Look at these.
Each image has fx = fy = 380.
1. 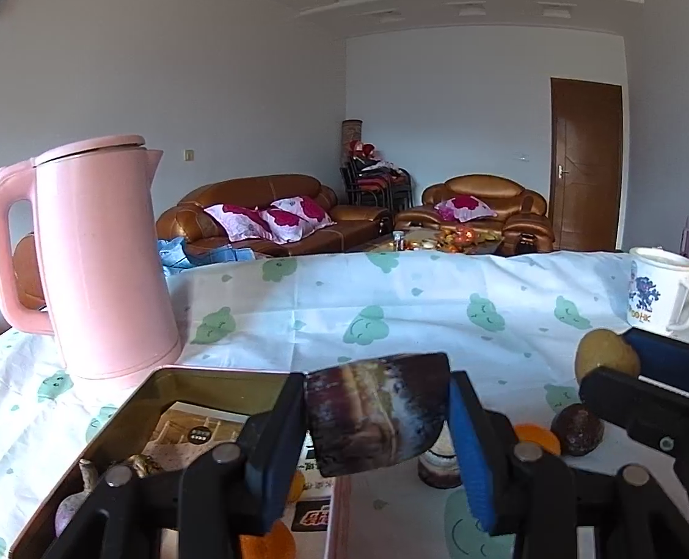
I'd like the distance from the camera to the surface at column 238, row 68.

2.98 m

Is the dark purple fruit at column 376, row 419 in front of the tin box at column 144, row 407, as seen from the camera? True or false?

true

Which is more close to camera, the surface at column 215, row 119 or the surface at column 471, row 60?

the surface at column 215, row 119

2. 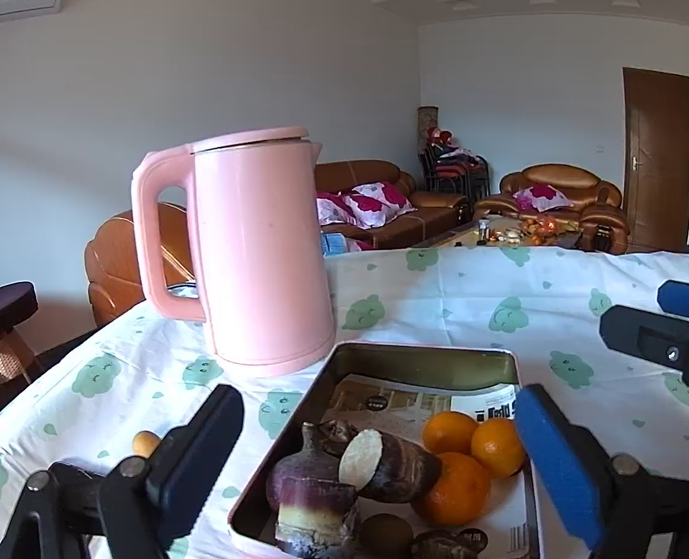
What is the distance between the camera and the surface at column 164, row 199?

2.28 m

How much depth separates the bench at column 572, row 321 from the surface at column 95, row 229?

1.55 m

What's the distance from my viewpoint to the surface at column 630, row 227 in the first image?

3.25 m

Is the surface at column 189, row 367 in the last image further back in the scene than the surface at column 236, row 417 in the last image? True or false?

true

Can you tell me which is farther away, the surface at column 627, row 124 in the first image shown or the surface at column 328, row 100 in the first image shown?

the surface at column 328, row 100 in the first image shown

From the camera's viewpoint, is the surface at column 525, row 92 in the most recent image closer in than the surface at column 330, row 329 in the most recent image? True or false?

false

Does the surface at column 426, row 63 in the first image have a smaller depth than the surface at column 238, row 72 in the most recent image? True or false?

false

